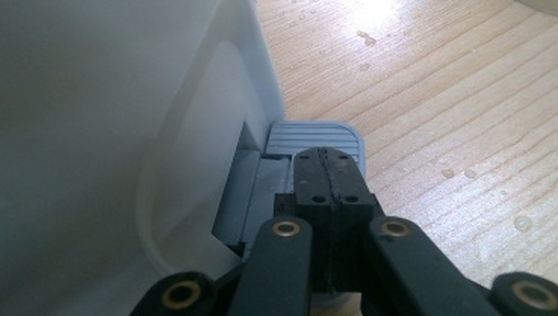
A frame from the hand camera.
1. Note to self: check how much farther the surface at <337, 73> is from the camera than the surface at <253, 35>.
approx. 5.7cm
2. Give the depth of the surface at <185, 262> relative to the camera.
approx. 8.0cm
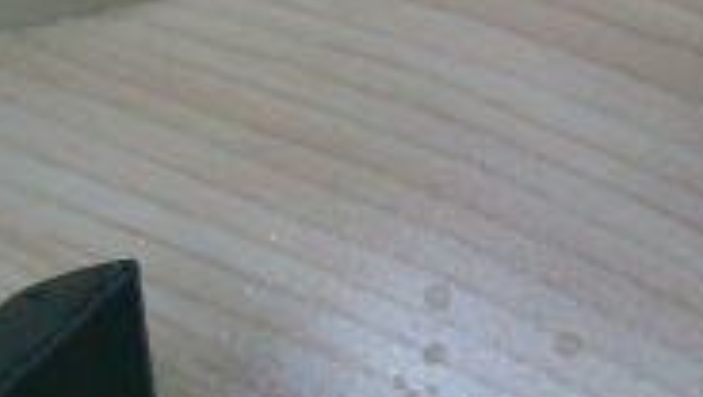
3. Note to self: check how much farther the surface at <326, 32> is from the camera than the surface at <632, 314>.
approx. 2.9cm
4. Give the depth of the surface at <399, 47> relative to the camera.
approx. 12.6cm
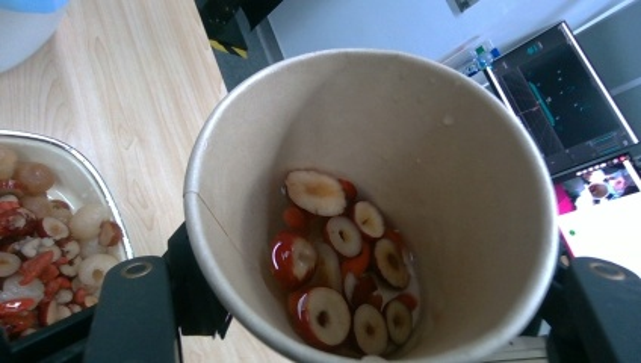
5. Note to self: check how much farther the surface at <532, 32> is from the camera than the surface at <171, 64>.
approx. 91.5cm
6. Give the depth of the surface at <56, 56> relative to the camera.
approx. 36.1cm
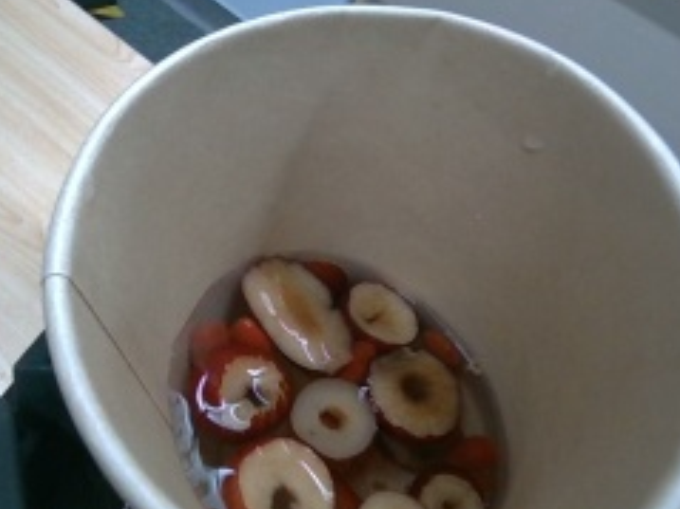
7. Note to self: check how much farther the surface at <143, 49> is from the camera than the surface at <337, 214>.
approx. 140.9cm
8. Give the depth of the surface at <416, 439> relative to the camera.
approx. 10.9cm
